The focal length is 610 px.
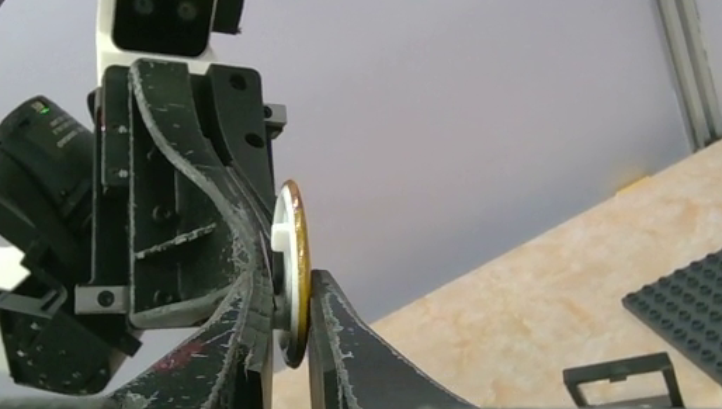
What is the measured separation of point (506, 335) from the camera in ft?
2.040

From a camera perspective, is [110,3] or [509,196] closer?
[110,3]

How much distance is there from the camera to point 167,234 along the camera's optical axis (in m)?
0.211

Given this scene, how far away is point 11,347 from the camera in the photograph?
0.315 m

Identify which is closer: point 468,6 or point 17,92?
point 17,92

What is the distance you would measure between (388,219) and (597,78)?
312 millimetres

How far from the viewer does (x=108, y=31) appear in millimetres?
248

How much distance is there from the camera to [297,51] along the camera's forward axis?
2.232 ft

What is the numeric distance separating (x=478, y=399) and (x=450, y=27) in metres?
0.411

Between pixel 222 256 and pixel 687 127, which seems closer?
pixel 222 256

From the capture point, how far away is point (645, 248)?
649 millimetres

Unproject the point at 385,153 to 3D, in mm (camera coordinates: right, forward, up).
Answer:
(28, 742, 61)

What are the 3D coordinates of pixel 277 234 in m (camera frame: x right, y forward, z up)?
(-0.020, 0.145, -0.007)

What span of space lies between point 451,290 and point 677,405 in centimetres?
30.0

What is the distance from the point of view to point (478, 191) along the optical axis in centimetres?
78.5

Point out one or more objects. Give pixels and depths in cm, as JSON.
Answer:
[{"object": "brooch", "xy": [290, 267], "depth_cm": 13.7}]

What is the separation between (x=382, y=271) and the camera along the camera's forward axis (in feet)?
2.588

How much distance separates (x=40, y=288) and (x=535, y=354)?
0.439m
